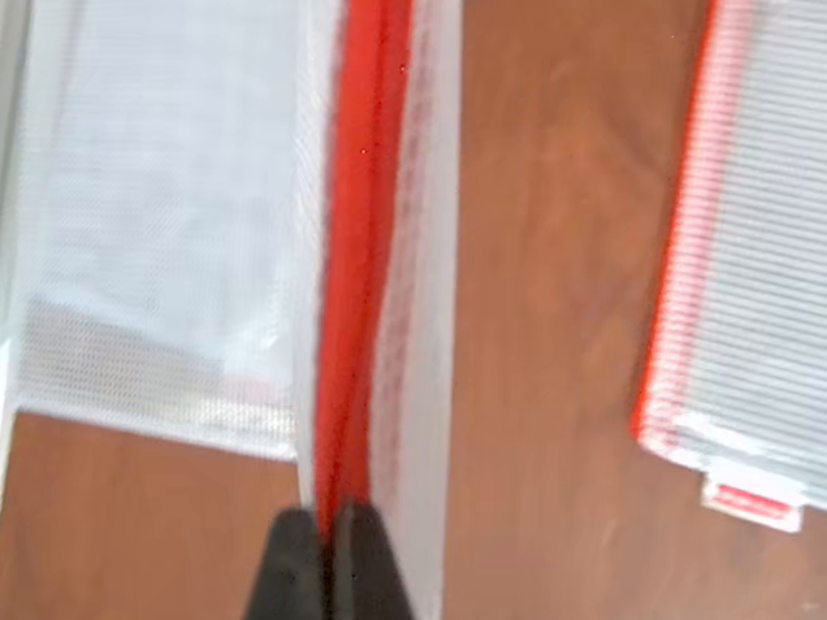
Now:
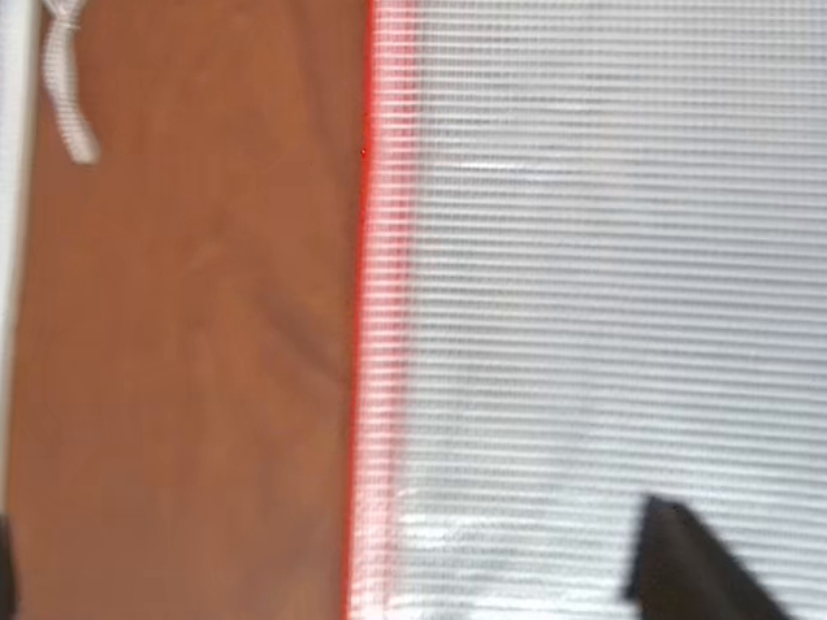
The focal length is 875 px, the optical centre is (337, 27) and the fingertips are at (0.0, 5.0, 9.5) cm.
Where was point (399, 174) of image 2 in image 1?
[736, 25]
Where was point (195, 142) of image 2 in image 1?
out of view
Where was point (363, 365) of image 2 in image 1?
[687, 168]
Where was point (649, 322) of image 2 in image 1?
out of view
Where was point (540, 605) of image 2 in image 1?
[817, 373]
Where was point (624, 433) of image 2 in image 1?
out of view
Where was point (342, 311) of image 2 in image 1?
[674, 126]
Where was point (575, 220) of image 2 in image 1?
out of view
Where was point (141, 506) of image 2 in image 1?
[494, 245]
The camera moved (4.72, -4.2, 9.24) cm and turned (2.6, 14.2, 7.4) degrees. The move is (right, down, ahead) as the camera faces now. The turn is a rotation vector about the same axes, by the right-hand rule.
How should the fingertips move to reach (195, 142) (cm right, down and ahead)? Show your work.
Same point in image 1: out of view, so can't triangulate
Depth ~ 28.5 cm
Right of the camera ~ -4.6 cm
Down from the camera ~ 3.5 cm
From the fingertips = (right, down, depth) - fingertips = (-4.6, 3.5, 28.5) - (0.0, 5.0, 9.5) = (-4.6, -1.5, 19.0) cm
Between the fingers? no
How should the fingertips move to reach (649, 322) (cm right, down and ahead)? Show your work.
Same point in image 1: out of view, so can't triangulate
Depth ~ 25.6 cm
Right of the camera ~ 9.1 cm
Down from the camera ~ 8.1 cm
From the fingertips = (right, down, depth) - fingertips = (9.1, 8.1, 25.6) - (0.0, 5.0, 9.5) = (9.1, 3.1, 16.1) cm
Between the fingers? no
